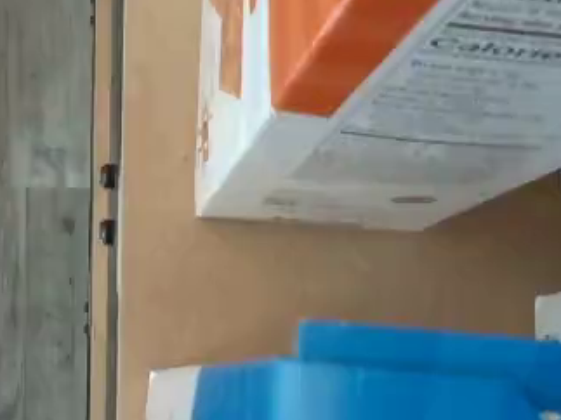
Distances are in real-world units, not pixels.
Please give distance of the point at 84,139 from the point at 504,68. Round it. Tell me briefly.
Straight line: 36 inches.

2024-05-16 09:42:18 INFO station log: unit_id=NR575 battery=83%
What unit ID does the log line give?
NR575

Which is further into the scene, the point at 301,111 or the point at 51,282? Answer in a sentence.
I think the point at 51,282.

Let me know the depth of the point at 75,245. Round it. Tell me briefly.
Depth: 40 inches.

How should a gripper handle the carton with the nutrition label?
Grip its sides gently, without crushing it.

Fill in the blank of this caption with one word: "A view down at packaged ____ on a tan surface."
Boxes

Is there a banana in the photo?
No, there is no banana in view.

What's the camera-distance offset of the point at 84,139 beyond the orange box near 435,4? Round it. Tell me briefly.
By about 36 inches.

